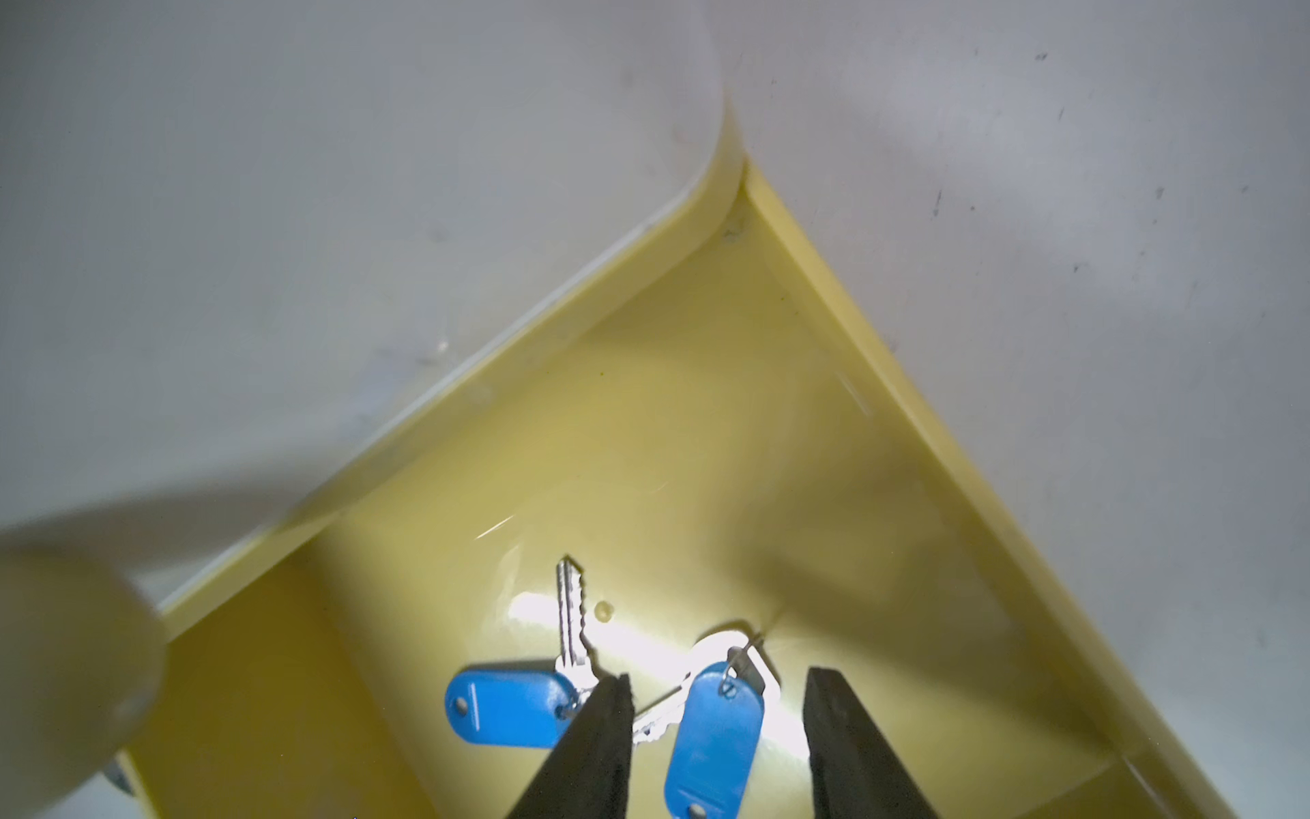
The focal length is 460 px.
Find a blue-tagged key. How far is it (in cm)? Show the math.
Location: (716, 743)
Edges: (677, 734), (754, 753)
Span in pixels = sqrt((754 - 677)^2 + (753 - 734)^2) = 79 px
Physical span: about 2.2 cm
Depth = focal length * physical span / span in pixels = 460 * 2.2 / 79 = 12.8 cm
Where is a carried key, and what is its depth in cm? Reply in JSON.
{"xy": [507, 706], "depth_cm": 14.4}
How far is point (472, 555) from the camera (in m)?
0.148
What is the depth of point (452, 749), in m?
0.151
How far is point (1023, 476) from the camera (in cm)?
11.5
